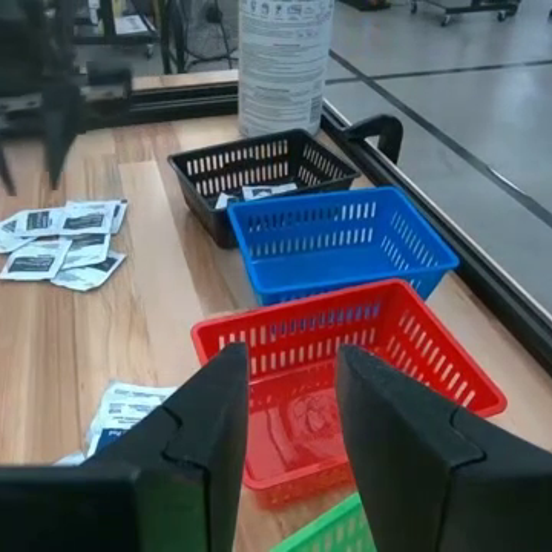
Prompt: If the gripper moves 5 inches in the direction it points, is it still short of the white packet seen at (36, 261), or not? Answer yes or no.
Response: Yes.

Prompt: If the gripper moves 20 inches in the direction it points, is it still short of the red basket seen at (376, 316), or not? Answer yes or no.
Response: No.

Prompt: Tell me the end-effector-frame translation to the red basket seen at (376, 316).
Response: Right by 0.081 metres, down by 0.094 metres, forward by 0.222 metres.

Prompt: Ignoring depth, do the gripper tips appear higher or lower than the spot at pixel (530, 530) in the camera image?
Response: Higher.

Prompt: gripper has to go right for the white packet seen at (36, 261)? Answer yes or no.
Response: No.

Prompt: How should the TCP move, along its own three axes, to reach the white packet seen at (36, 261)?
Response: Left by 0.197 metres, down by 0.086 metres, forward by 0.319 metres.

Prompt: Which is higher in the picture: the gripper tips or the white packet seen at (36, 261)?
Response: The white packet seen at (36, 261).

